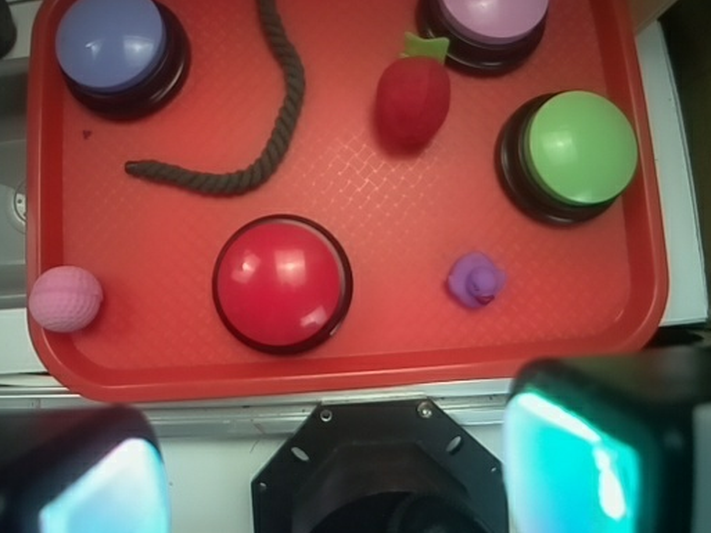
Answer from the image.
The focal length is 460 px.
Is the orange-red plastic tray seen at (x=373, y=360) more distant from the camera than 610 millimetres?
no
Let me know the depth of the red plush strawberry seen at (x=413, y=100). I need it in mm.
About 262 millimetres.
If you stretched a string from the red plush strawberry seen at (x=413, y=100) straight to the small light-pink dimpled ball seen at (x=65, y=298), how long would it be (mm)?
Estimated: 229 millimetres.
Camera distance of the glossy red dome button seen at (x=282, y=281) (mm)?
It's about 248 millimetres away.
Estimate how far from the lens the small light-pink dimpled ball seen at (x=65, y=298) is. I need it in mm.
249 millimetres or so.
What's the z-distance of the spot at pixel (x=130, y=305) from the camera (mm)?
I'd say 281 millimetres.
I need to know: is the spot at pixel (x=24, y=238) over 100 millimetres from the camera?
yes
